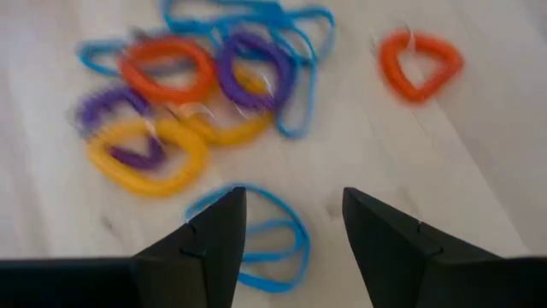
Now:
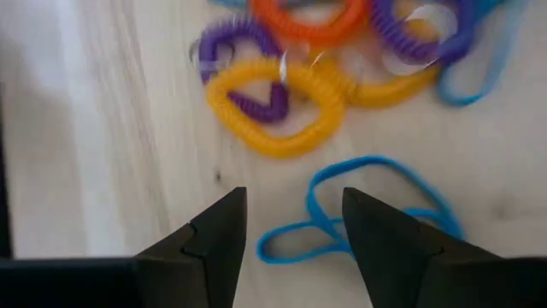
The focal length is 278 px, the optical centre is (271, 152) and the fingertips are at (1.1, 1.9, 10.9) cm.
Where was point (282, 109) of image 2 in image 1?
[158, 157]
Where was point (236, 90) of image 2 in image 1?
[115, 145]
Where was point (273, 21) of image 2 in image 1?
[142, 87]
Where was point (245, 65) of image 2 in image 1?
[123, 124]
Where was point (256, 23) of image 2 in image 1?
[129, 89]
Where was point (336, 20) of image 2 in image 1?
[192, 84]
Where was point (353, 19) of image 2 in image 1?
[206, 82]
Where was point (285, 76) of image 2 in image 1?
[155, 130]
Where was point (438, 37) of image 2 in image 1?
[268, 90]
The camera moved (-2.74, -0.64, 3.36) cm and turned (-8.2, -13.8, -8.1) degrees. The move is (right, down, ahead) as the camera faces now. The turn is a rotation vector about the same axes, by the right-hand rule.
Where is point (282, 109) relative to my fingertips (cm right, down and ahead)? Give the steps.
Same point in image 1: (158, 157)
Lens distortion: small
Corrected for the turn = (158, 157) rotated by (8.2, 13.8, 8.1) degrees = (233, 107)
Disparity in x = 233 - 282 = -49 px
Pixels from centre = 233 - 271 = -38 px
Depth = (focal length * move right - pixels from centre * move ahead) / disparity = (278 * (-2.74) - (-38) * 3.36) / (-49) = (-761.72 - (-127.68)) / (-49) = -634.04 / (-49) = 12.9 cm
Right of the camera = (x - centre x) * depth / focal length = (282 - 271) * 12.9 / 278 = 0.5 cm
Down from the camera = (y - centre y) * depth / focal length = (109 - 152) * 12.9 / 278 = -2.0 cm
From the fingertips = (right, down, depth) - fingertips = (0.5, -2.0, 12.9) - (1.1, 1.9, 10.9) = (-0.6, -3.9, 2.0) cm
Between the fingers? no
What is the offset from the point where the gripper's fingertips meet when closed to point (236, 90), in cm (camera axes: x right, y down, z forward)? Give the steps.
Same point in image 1: (115, 145)
Lens distortion: small
Corrected for the turn = (115, 145) rotated by (8.2, 13.8, 8.1) degrees = (197, 91)
Disparity in x = 197 - 236 = -39 px
Pixels from centre = 197 - 271 = -74 px
Depth = (focal length * move right - pixels from centre * move ahead) / disparity = (278 * (-2.74) - (-74) * 3.36) / (-39) = (-761.72 - (-248.64)) / (-39) = -513.08 / (-39) = 13.2 cm
Right of the camera = (x - centre x) * depth / focal length = (236 - 271) * 13.2 / 278 = -1.7 cm
Down from the camera = (y - centre y) * depth / focal length = (90 - 152) * 13.2 / 278 = -2.9 cm
From the fingertips = (right, down, depth) - fingertips = (-1.7, -2.9, 13.2) - (1.1, 1.9, 10.9) = (-2.8, -4.8, 2.3) cm
Between the fingers? no
